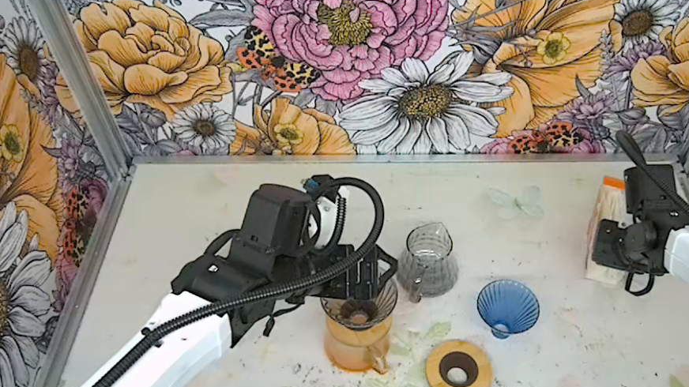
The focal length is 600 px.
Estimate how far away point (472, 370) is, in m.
0.921
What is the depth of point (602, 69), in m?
1.125
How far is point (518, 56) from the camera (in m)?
1.094
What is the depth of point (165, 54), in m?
1.087
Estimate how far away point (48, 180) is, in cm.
102.5
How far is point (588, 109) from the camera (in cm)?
119.4
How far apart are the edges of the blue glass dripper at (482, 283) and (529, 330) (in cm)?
10.6
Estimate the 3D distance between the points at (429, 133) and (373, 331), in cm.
50.8
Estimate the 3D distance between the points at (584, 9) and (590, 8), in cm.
1.1
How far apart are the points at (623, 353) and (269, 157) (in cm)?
78.5
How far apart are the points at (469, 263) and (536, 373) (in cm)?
22.9
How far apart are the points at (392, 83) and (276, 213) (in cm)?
60.4
